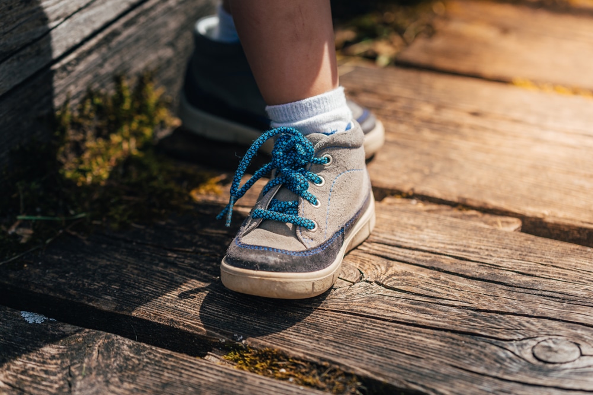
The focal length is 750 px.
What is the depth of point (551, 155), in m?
0.599
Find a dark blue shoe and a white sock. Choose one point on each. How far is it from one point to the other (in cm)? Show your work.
Dark blue shoe: at (238, 96), depth ≈ 59.8 cm
White sock: at (313, 113), depth ≈ 48.7 cm
Offset in the image plane ≈ 6.3 cm
Depth offset = 59.8 - 48.7 = 11.1 cm
Total distance = √(offset in the image plane² + depth offset²) = √(6.3² + 11.1²) = 12.8 cm
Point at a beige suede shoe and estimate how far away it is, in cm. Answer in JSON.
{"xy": [300, 214], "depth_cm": 46.9}
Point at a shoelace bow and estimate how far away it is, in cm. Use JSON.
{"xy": [285, 174], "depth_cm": 48.0}
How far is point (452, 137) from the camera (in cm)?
63.2
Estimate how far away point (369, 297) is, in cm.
46.7
